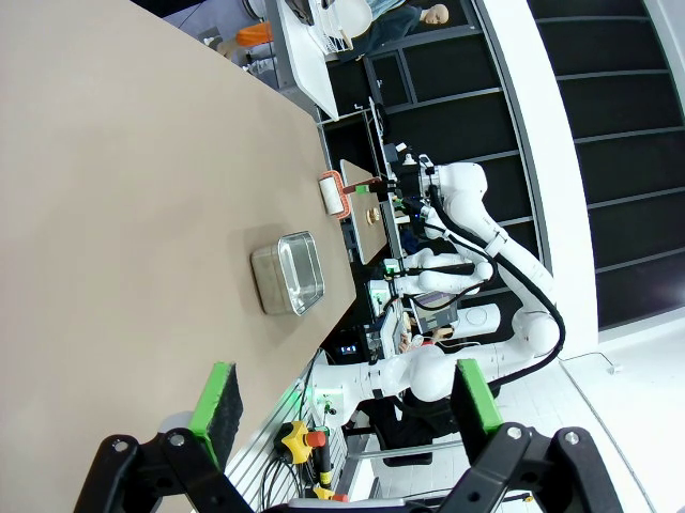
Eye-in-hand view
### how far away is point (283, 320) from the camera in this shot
66.3 cm

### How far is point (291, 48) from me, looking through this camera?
110.2 cm

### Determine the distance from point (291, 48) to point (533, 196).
337.5 cm

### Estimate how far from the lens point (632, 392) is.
280.4 cm

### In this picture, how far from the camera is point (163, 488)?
9.0 cm

